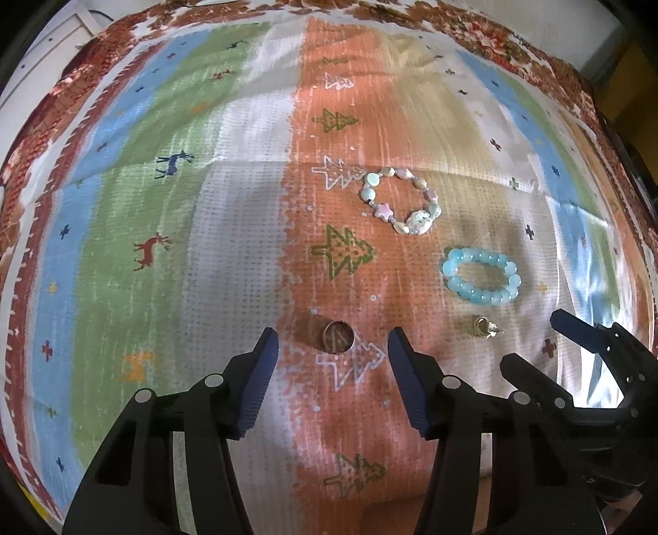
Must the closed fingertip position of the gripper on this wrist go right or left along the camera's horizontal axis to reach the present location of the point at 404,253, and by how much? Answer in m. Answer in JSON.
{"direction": "right", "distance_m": 0.050}

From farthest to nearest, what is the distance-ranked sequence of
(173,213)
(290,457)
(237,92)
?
(237,92), (173,213), (290,457)

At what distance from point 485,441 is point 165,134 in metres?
0.386

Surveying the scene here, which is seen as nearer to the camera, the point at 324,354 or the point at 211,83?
the point at 324,354

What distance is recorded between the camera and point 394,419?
0.137m

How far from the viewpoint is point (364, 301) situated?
0.159 meters

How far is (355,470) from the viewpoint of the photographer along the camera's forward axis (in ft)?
0.405

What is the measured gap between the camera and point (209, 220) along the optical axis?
16.0cm

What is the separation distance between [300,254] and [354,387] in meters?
0.090

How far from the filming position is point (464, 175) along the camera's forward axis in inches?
8.03

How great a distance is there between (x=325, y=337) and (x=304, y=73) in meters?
0.282

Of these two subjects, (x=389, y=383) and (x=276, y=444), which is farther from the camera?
(x=389, y=383)

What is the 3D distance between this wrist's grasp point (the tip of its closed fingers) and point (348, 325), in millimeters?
24

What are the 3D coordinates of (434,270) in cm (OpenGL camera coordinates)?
(7.3, 0.0, -17.1)

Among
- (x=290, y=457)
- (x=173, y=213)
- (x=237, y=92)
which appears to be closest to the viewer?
(x=290, y=457)

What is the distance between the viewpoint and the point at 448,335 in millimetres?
158

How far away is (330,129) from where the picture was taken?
20.2 centimetres

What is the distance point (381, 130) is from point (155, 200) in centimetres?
20.7

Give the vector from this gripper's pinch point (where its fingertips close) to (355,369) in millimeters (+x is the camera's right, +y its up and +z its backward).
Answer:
(13, -24, -14)

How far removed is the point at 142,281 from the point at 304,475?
166 millimetres

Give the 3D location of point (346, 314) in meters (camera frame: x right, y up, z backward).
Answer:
(0.008, -0.026, -0.154)

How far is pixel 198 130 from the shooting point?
0.182 m

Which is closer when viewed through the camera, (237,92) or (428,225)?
(428,225)

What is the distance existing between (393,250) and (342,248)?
0.036 m

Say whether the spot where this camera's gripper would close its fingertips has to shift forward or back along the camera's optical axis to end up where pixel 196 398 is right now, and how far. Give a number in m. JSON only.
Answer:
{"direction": "back", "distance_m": 0.068}

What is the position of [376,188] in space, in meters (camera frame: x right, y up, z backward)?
(0.034, 0.065, -0.187)

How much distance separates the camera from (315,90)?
216 millimetres
